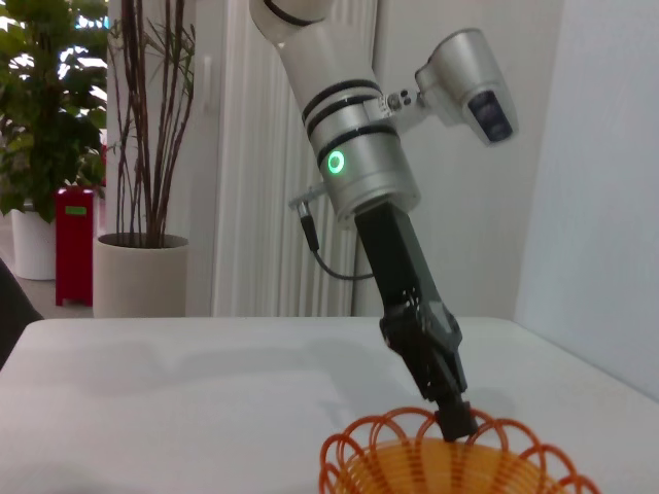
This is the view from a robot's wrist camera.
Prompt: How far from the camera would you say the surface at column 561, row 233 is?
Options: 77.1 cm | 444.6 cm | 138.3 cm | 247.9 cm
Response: 77.1 cm

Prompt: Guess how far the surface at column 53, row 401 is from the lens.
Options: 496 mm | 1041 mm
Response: 496 mm

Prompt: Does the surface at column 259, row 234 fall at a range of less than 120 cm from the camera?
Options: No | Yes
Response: No

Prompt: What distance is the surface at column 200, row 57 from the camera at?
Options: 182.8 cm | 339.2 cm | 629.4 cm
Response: 182.8 cm

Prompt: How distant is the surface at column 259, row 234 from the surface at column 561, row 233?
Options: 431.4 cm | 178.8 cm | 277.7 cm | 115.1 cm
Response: 115.1 cm

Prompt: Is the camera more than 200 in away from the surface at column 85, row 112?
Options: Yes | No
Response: No

